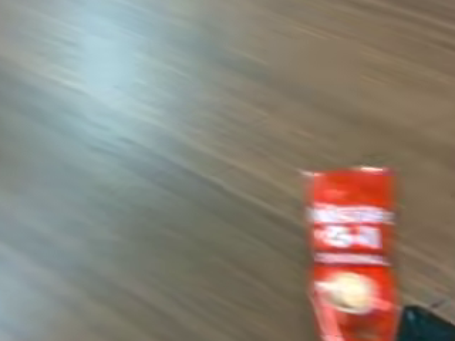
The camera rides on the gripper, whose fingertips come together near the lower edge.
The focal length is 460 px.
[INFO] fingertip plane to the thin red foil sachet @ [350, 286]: 83 mm
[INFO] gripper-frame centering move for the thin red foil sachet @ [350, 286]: right: 75 mm, then down: 59 mm
